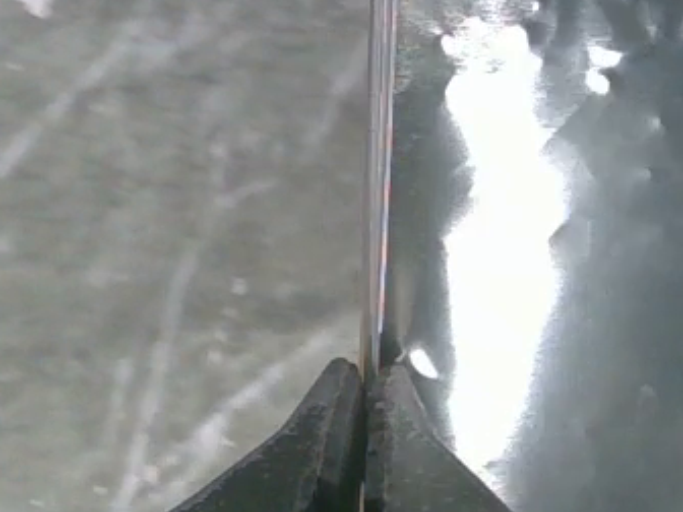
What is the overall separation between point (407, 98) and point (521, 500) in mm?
78

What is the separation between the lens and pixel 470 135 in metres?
0.145

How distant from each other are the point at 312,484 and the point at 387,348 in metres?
0.060

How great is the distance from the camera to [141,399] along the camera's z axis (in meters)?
0.352

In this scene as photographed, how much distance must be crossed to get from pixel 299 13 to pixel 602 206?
26.2cm

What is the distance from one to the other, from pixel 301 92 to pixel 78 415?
161 millimetres

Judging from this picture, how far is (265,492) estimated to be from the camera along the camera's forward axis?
89mm

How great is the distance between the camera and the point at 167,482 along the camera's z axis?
0.354m

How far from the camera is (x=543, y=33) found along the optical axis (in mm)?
142

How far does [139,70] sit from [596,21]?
25.2 centimetres

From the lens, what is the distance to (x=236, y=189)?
0.370 meters

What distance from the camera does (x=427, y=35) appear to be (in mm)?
141

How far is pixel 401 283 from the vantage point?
15.0cm

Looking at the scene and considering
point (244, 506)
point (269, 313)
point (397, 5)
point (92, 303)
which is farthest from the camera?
point (269, 313)

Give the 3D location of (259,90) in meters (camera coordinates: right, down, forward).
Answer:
(-0.034, -0.070, 0.376)

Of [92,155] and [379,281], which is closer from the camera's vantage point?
[379,281]

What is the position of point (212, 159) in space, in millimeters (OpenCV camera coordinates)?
(-52, -40, 367)

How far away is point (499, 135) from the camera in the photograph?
14.5 centimetres

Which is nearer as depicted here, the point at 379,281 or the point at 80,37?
the point at 379,281

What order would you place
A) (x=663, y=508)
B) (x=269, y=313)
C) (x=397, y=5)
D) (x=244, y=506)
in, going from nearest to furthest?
1. (x=244, y=506)
2. (x=397, y=5)
3. (x=663, y=508)
4. (x=269, y=313)

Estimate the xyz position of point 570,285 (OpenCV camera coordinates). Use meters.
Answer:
(0.041, 0.005, 0.153)

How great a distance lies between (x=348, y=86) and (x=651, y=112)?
0.832ft
